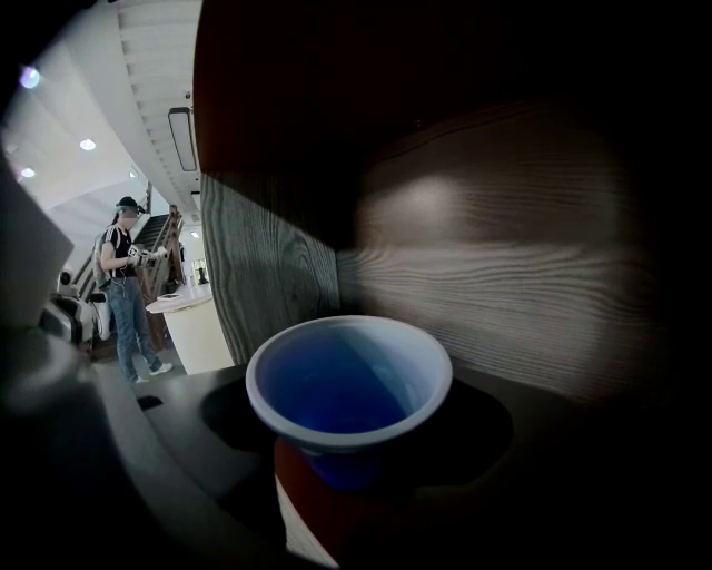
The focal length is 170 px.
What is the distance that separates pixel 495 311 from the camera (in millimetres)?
83

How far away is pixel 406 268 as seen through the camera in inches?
5.08

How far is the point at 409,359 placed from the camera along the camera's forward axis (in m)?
0.10

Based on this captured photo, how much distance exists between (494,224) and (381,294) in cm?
10.6

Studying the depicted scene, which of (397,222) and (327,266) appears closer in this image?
(397,222)

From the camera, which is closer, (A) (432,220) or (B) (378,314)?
(A) (432,220)

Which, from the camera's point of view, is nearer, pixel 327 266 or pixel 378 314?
pixel 378 314

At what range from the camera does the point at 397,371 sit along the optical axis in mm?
100

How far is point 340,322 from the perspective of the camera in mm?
103

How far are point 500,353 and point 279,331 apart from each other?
18.9 centimetres

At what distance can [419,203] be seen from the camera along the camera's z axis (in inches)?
4.33

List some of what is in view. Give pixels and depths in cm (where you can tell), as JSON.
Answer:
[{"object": "person", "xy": [125, 284]}, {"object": "cup", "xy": [347, 384], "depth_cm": 10.7}]

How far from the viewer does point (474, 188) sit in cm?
8.0

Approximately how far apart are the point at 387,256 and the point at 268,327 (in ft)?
0.44

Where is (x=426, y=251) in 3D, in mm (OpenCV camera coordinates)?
(52, -22, 114)

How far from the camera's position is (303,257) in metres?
0.17

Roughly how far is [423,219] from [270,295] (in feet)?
0.49

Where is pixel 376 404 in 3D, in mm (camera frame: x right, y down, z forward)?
(16, 92, 108)
